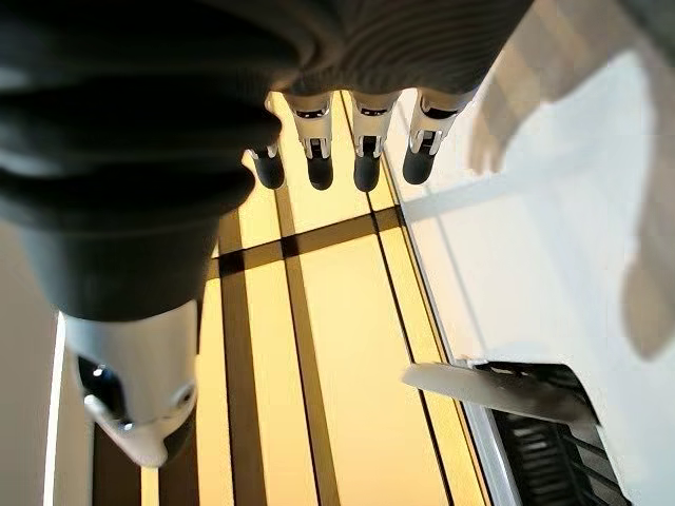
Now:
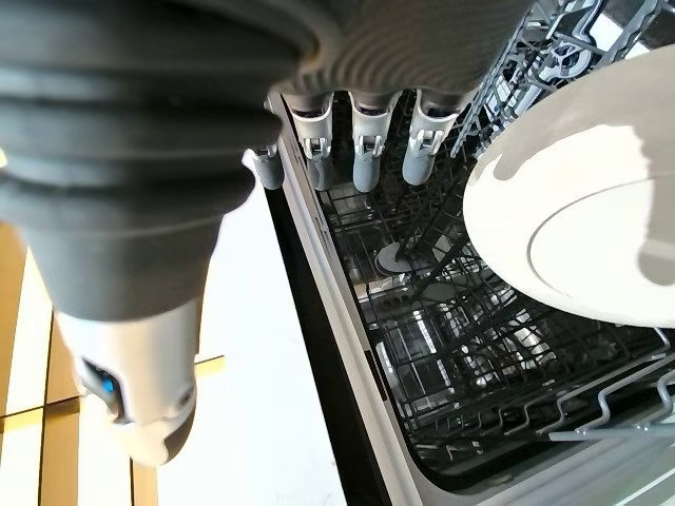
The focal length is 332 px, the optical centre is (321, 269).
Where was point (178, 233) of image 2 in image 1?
on the gripper
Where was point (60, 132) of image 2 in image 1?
moved
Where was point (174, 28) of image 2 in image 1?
on the gripper
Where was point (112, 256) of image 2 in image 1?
moved
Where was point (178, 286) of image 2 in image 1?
on the gripper
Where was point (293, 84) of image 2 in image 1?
on the gripper
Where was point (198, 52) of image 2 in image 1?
on the gripper
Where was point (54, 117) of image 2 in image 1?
moved
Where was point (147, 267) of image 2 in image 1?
on the gripper
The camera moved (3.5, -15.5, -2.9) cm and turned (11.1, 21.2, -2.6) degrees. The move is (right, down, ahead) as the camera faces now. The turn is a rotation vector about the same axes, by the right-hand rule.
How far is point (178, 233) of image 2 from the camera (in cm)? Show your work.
Match in image 1: it moves with the camera, so can't triangulate
Estimated depth ≈ 6.3 cm
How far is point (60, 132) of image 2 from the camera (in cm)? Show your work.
Match in image 1: it moved, so can't triangulate
Estimated depth ≈ 4.9 cm
